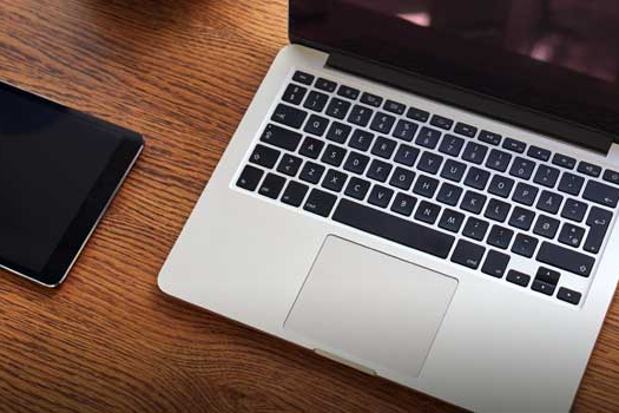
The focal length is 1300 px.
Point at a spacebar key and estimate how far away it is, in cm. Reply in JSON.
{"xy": [395, 228], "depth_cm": 96.8}
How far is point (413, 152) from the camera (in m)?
0.990
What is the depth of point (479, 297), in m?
0.943
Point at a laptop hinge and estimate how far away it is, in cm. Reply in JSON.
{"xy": [472, 103], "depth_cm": 100.4}
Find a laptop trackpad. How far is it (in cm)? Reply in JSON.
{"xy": [371, 306], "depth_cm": 95.3}
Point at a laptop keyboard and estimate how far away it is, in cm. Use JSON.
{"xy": [433, 184], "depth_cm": 97.6}
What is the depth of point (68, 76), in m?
1.061
